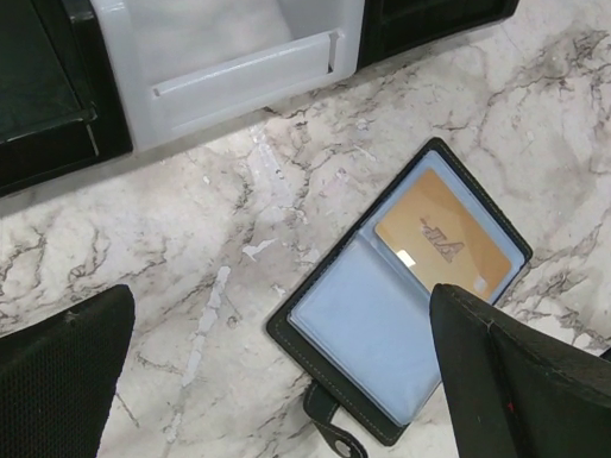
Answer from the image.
Relative to the gold card seen at (429, 230), is the camera's pointing error a leftward one?
Options: no | yes
=> yes
Splitting the photo down the middle, which half would be safe to throw away if the gold card seen at (429, 230) is needed, right or left?
Options: left | right
=> left
